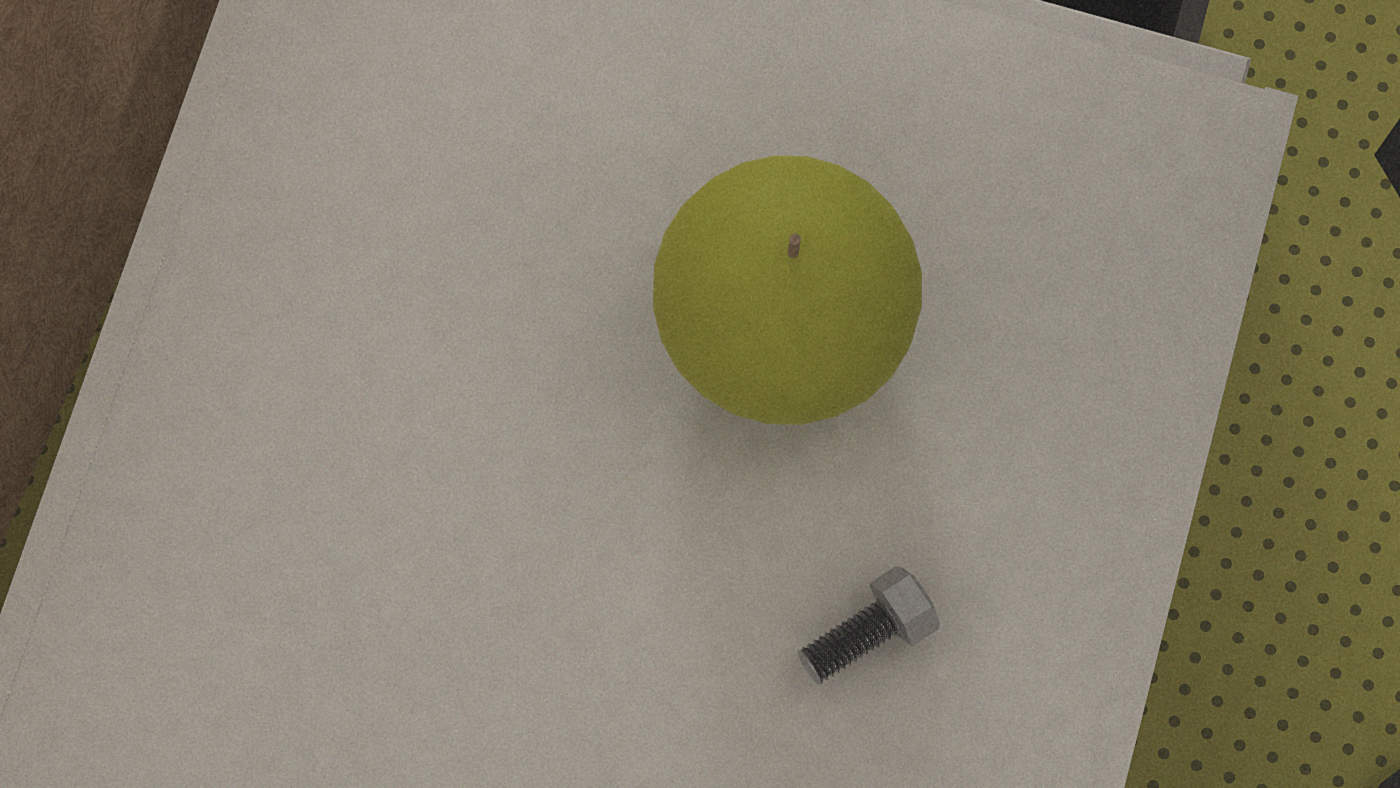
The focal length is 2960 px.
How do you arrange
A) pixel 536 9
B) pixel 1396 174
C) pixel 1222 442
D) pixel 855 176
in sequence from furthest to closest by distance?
pixel 1222 442, pixel 1396 174, pixel 536 9, pixel 855 176

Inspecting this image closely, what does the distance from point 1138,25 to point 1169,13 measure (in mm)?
52

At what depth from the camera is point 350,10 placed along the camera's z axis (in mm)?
740

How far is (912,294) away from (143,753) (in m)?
0.21

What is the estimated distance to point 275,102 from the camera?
73.3 centimetres

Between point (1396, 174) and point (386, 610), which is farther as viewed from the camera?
point (1396, 174)

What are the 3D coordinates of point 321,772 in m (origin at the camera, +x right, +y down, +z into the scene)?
(-0.088, 0.088, 0.690)

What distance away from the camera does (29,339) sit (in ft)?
3.04

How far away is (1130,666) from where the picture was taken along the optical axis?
27.55 inches

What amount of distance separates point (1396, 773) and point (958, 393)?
0.31 meters

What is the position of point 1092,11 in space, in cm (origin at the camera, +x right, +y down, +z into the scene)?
(13.5, -13.2, 101.8)

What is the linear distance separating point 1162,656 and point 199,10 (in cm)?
38.3

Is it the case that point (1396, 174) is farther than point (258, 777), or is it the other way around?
point (1396, 174)

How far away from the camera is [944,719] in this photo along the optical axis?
69.6 cm

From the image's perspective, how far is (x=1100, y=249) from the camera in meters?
0.73

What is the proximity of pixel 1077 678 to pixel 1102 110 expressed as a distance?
143mm

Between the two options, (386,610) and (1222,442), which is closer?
(386,610)

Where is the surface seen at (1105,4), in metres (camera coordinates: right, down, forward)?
(0.140, -0.134, 1.019)

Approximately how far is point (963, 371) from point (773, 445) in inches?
1.97

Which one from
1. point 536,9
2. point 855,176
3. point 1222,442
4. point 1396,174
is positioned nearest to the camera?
point 855,176

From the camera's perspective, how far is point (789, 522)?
0.71 meters

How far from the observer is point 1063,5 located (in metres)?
1.02

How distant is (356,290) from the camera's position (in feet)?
2.37
